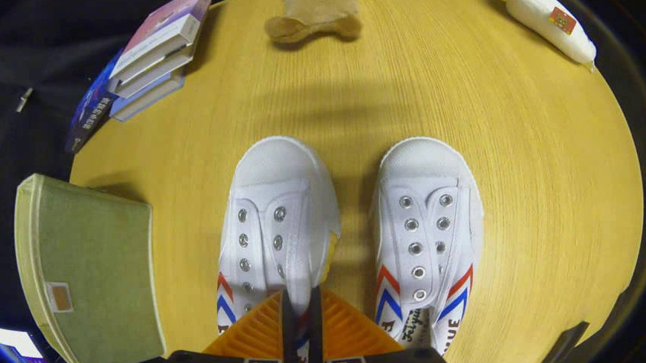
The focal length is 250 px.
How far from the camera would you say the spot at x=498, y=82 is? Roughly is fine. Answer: 206 millimetres.
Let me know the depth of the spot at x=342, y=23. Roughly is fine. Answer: 240 millimetres.
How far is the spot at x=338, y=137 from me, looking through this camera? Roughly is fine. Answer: 236 millimetres.
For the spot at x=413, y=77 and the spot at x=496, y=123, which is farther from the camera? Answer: The spot at x=413, y=77.
